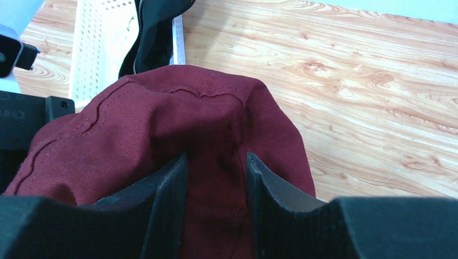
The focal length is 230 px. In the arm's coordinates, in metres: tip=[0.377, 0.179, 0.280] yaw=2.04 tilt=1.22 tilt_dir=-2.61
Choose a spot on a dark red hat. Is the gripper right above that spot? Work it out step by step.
Dark red hat: at (175, 109)
Going straight down, the gripper lands at: (218, 159)
Gap right in the picture ≈ -0.014 m
Gap up in the picture ≈ 0.017 m
Picture right, in the arm's axes = (cos(yaw), sin(yaw)) = (cos(2.04), sin(2.04)) = (-0.452, 0.892)
Picture up, in the arm's axes = (-sin(yaw), cos(yaw)) = (-0.892, -0.452)
Move = gap right × picture right + gap up × picture up = -0.014 × (-0.452, 0.892) + 0.017 × (-0.892, -0.452) = (-0.009, -0.020) m
Goal = tip + move = (0.377, 0.179) + (-0.009, -0.020) = (0.368, 0.159) m
Distance to move = √((-0.009)² + (-0.020)²) = 0.022 m
Lined up (within 0.02 m)? 0.022 ≥ 0.02, so no
